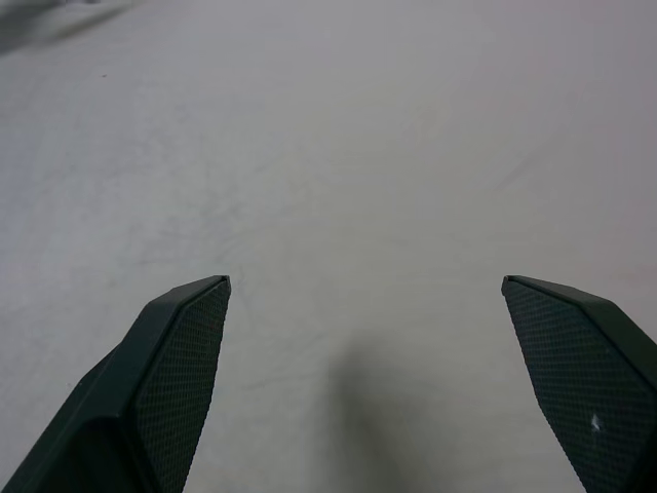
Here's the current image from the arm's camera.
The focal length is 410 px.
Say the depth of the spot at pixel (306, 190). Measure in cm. 16.9 cm
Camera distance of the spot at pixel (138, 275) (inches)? 6.1 in
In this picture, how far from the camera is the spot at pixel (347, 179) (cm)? 17.0 cm
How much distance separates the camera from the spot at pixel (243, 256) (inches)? 6.0 in
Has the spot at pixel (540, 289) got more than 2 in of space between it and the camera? Yes
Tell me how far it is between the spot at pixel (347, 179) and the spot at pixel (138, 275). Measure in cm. 9.2 cm
